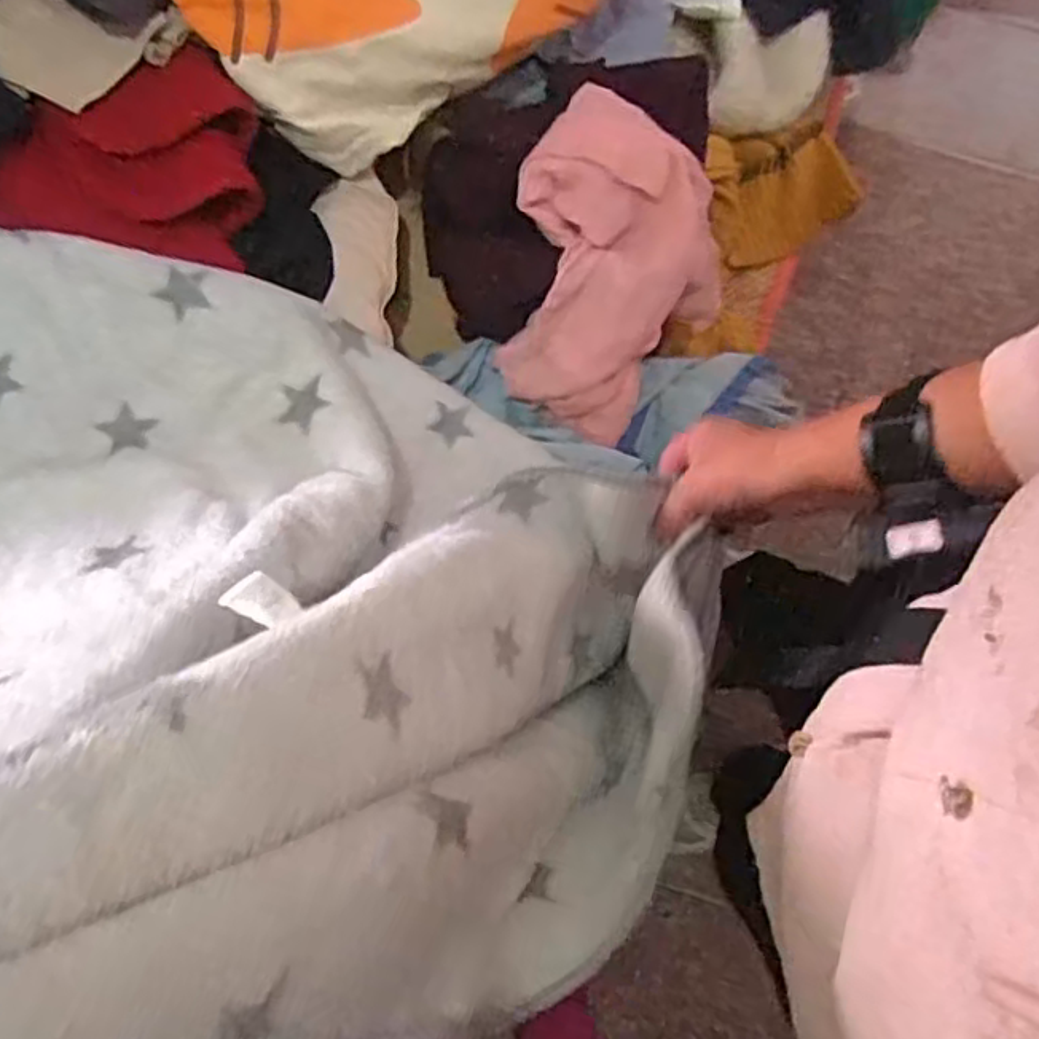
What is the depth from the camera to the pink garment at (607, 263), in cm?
77.9
